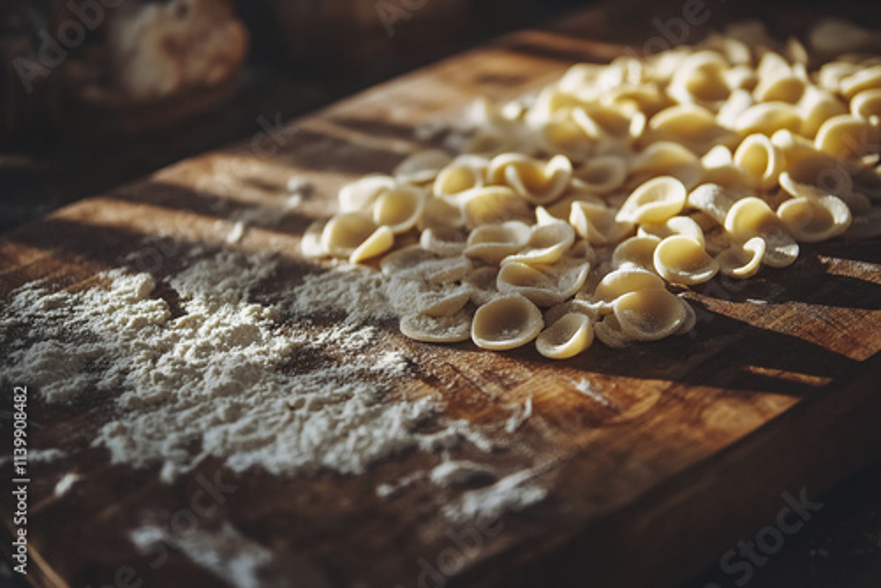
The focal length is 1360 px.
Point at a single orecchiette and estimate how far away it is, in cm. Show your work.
Location: (506, 323)
Endpoints: (471, 331), (540, 314)
Size in the image = √((540 − 471)² + (331 − 314)²) = 71 px
Physical size ≈ 1.6 cm
Distance = focal length × physical size / size in the image = 1360 × 1.6 / 71 = 30.6 cm
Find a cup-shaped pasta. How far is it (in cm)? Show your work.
Location: (689, 127)
Endpoints: (651, 120), (730, 136)
Size in the image = √((730 − 651)² + (136 − 120)²) = 81 px
Physical size ≈ 2.2 cm
Distance = focal length × physical size / size in the image = 1360 × 2.2 / 81 = 36.9 cm
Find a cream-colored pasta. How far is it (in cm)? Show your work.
Location: (543, 280)
Endpoints: (496, 282), (585, 279)
Size in the image = √((585 − 496)² + (282 − 279)²) = 89 px
Physical size ≈ 2.1 cm
Distance = focal length × physical size / size in the image = 1360 × 2.1 / 89 = 32.1 cm
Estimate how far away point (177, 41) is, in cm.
45.0
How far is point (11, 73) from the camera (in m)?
0.432
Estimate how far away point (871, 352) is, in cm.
29.3
